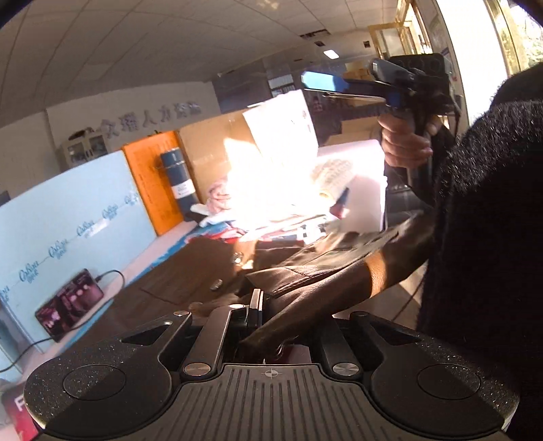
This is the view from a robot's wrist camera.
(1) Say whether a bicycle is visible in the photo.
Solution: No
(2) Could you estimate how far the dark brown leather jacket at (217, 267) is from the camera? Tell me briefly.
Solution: 396 millimetres, roughly.
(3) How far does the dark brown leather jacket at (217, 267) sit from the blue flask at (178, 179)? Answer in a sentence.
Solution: The distance is about 384 millimetres.
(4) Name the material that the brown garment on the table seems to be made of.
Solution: Leather
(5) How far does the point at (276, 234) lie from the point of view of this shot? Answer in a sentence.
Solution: I'd estimate 468 millimetres.
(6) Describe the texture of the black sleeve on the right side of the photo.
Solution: Fuzzy, fleece-like
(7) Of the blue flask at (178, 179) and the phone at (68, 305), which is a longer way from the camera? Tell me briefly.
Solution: The blue flask, by depth.
